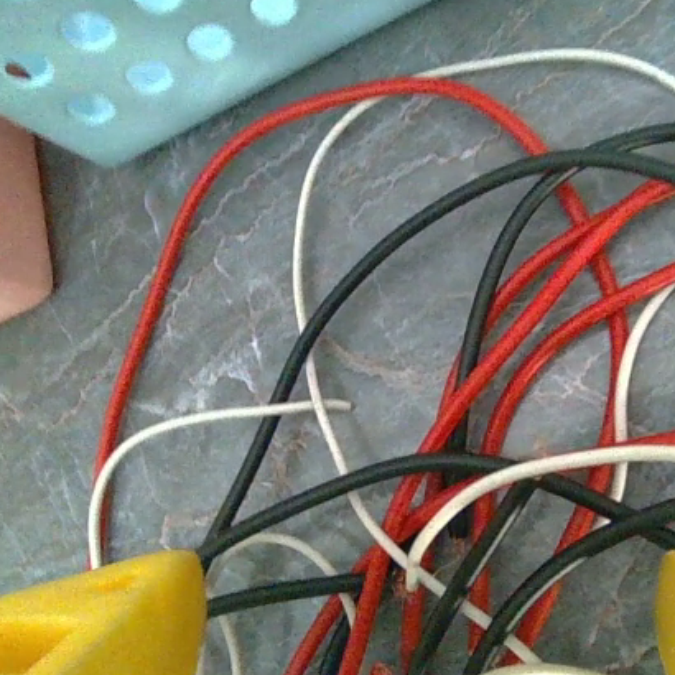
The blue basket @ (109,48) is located 4.3 inches from the end effector's fingertips.
